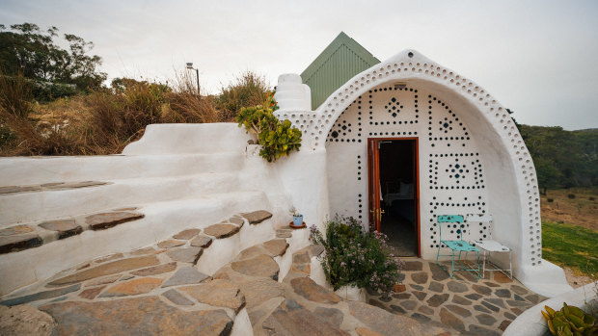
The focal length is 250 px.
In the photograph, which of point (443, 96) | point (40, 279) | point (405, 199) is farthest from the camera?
point (405, 199)

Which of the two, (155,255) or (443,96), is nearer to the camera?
(155,255)

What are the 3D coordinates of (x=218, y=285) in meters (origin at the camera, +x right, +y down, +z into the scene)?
(-0.57, 0.83, 1.75)

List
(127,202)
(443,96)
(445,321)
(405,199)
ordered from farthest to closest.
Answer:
1. (405,199)
2. (443,96)
3. (445,321)
4. (127,202)

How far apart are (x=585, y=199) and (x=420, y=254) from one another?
2262 cm

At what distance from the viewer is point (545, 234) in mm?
9719

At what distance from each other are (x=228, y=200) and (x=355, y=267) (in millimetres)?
2265

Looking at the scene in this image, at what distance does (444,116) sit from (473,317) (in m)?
4.02

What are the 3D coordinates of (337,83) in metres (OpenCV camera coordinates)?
(1.06, -2.36, 6.90)

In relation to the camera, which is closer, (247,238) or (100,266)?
(100,266)

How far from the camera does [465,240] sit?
18.7ft

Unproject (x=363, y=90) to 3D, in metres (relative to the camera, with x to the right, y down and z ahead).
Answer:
(1.23, -1.48, 4.75)

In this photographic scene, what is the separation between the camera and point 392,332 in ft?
6.65

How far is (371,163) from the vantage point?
552cm

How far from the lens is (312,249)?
383 cm

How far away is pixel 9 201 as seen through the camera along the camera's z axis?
213 centimetres

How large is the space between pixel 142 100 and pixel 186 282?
516 centimetres

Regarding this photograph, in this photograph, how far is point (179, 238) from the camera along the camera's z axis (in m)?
2.62

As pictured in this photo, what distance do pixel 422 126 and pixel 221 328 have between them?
5.78 meters

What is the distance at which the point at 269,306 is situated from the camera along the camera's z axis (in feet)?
6.68

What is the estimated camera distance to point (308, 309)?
2.23 metres

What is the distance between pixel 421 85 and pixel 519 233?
3.55m

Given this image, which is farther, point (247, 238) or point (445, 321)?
point (445, 321)
